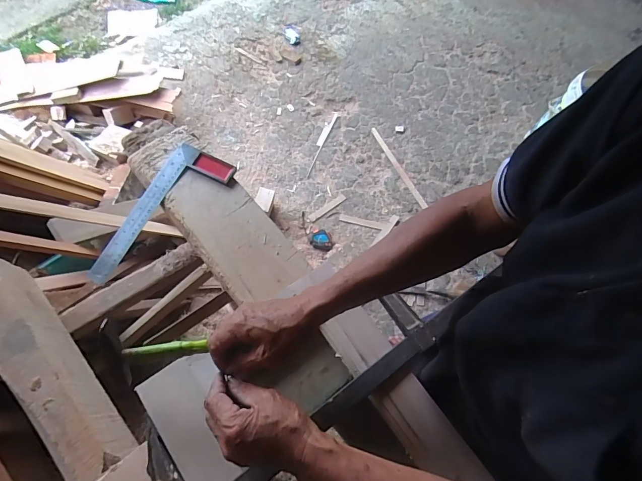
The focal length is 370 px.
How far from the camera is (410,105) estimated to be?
1724mm

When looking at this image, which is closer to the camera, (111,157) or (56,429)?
(56,429)

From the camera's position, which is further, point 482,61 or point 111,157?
point 482,61

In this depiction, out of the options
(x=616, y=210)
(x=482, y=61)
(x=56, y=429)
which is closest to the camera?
(x=616, y=210)

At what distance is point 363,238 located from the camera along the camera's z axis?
4.759ft

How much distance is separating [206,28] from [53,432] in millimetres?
1801

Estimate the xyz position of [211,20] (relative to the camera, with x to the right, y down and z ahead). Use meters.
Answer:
(-0.529, -1.070, 1.792)

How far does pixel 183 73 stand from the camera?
165.7 centimetres

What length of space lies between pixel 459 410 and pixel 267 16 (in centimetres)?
195.6

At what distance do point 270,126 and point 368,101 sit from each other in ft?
1.57

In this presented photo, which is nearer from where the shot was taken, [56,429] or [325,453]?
[325,453]

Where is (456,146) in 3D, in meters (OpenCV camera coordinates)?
(0.607, -0.422, 1.657)

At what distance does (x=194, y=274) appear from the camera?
2.799 feet

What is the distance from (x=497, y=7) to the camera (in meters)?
2.04

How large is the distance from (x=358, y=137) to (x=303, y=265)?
1101 millimetres

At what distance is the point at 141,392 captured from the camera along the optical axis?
47.7cm

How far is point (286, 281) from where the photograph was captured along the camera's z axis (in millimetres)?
646

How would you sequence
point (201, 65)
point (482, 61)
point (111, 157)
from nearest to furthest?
point (111, 157)
point (201, 65)
point (482, 61)

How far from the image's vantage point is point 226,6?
1.86 meters

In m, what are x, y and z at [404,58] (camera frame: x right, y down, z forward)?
(0.417, -0.908, 1.836)

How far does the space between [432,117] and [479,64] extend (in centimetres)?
45.1

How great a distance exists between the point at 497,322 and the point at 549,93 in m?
1.93

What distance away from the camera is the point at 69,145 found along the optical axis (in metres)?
1.44
